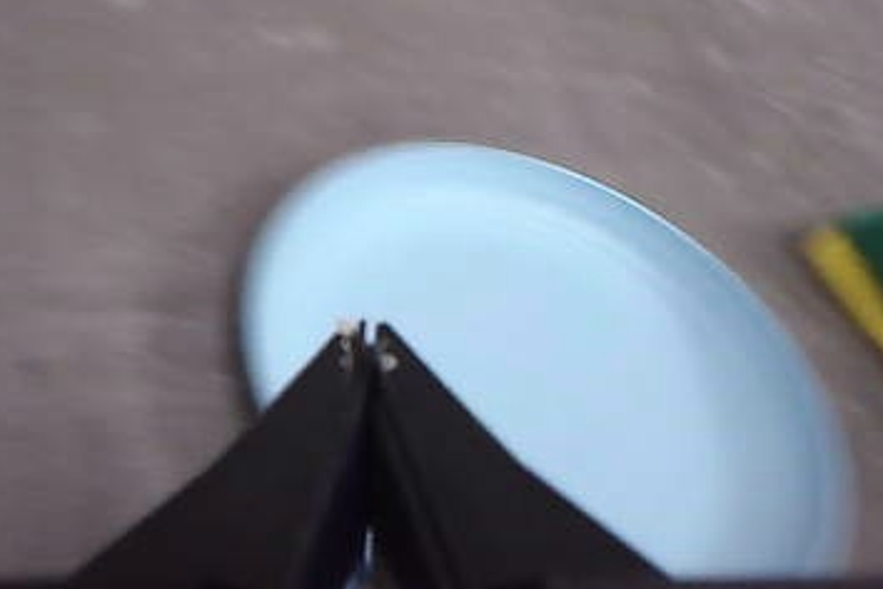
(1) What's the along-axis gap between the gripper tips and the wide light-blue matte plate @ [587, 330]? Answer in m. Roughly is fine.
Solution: Along the tool axis, the wide light-blue matte plate @ [587, 330] sits beyond the tool tip by 0.24 m.
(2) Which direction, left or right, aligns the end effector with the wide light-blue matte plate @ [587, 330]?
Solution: For alignment with the wide light-blue matte plate @ [587, 330], the direction of travel is right.
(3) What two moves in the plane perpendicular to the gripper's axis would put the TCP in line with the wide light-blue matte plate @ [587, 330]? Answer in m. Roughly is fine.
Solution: The alignment correction needed for the wide light-blue matte plate @ [587, 330] in the gripper's own frame is 0.08 m to the right and 0.14 m down.
